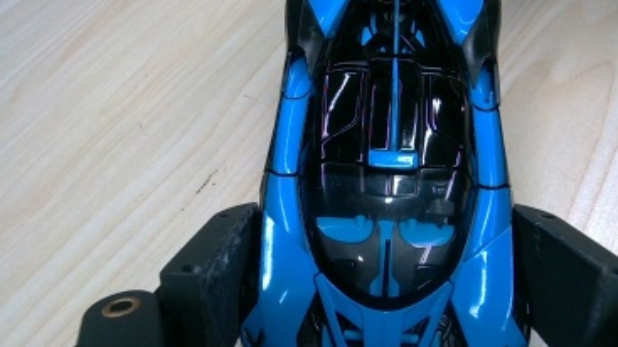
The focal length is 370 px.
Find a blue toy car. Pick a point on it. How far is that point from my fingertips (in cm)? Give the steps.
Where the fingertips would meet: pixel (379, 226), depth ≈ 11.4 cm
Blue toy car: pixel (384, 310), depth ≈ 7.3 cm
Forward = object depth - fingertip depth = 7.3 - 11.4 = -4.1 cm
Right of the fingertips ≈ -0.2 cm
Down from the fingertips ≈ 1.4 cm
Distance = sqrt(forward^2 + right^2 + down^2) = sqrt((-4.1)^2 + (-0.2)^2 + 1.4^2) = 4.3 cm
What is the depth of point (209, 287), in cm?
6.3
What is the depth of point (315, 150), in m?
0.083
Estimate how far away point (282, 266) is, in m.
0.077
